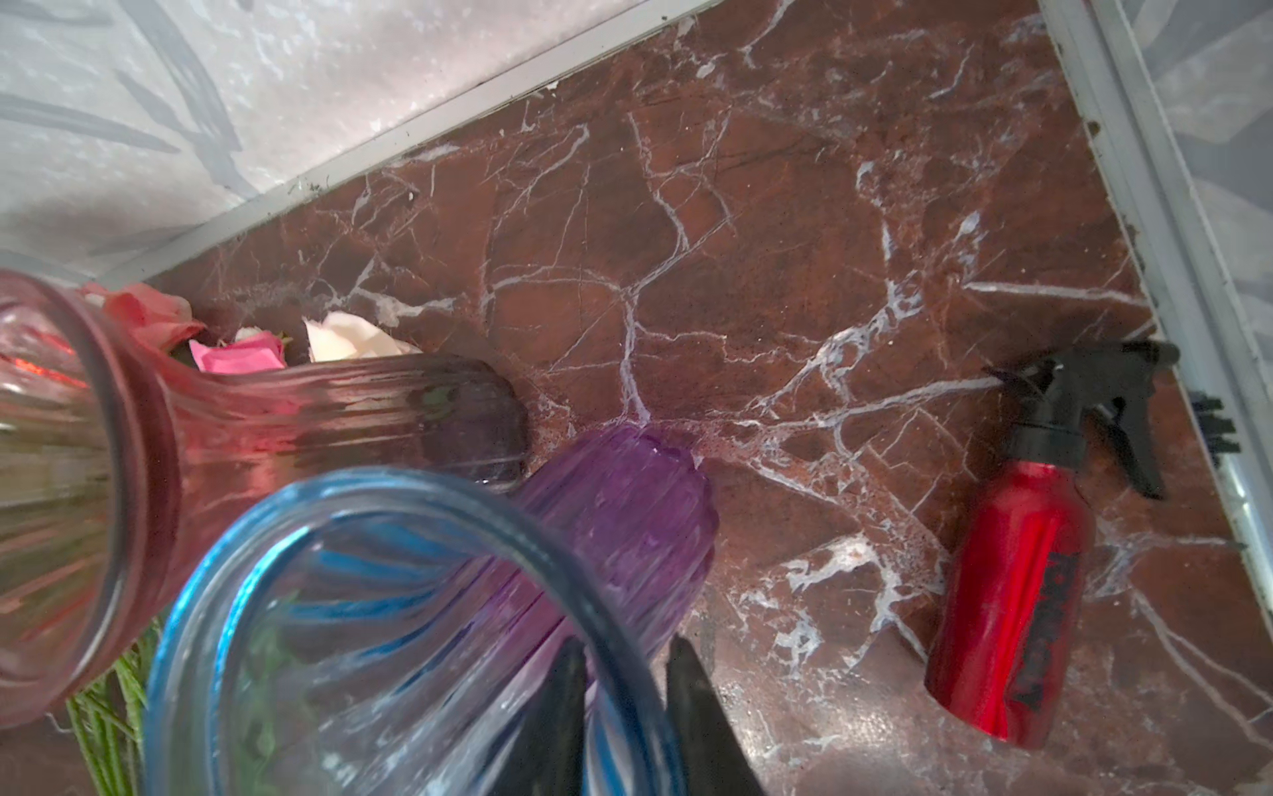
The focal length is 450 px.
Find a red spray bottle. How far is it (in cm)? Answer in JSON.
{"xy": [1014, 584], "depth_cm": 20.5}
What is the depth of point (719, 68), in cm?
28.4
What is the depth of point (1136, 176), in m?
0.239
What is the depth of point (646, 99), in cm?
29.3
